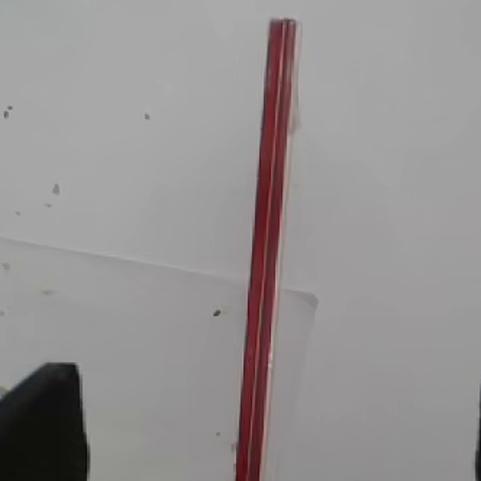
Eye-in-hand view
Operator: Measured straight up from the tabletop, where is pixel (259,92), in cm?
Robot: 0.0 cm.
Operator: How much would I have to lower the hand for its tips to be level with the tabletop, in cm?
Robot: 16.7 cm.
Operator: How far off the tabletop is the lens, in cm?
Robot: 28.0 cm.
